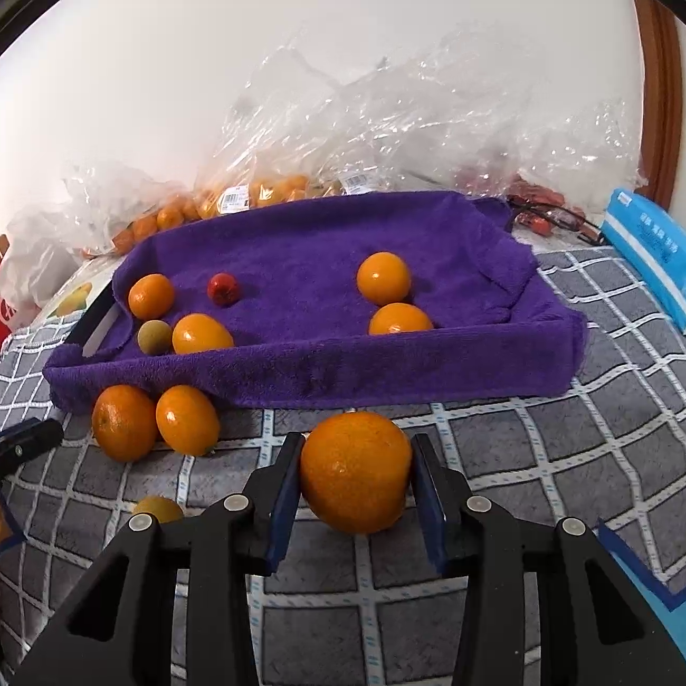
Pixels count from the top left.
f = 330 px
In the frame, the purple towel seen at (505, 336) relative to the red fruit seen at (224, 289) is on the right.
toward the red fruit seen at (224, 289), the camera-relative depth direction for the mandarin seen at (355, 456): farther
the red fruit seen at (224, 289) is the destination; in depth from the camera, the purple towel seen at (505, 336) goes farther
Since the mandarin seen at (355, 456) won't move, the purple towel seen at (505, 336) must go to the left in the image to meet it.
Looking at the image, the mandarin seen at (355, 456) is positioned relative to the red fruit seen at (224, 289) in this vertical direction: down.
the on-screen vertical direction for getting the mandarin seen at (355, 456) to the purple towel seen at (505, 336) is up
